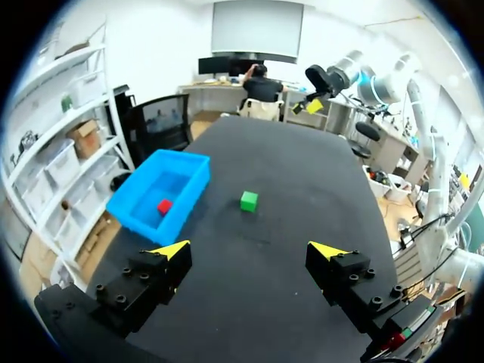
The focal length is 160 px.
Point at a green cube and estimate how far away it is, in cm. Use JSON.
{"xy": [249, 198], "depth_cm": 34.3}
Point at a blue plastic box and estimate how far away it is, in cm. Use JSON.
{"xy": [175, 177], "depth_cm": 41.6}
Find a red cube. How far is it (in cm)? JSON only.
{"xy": [163, 207], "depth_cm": 30.2}
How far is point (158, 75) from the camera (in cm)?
163.5
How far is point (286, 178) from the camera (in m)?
0.451
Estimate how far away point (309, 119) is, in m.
2.749
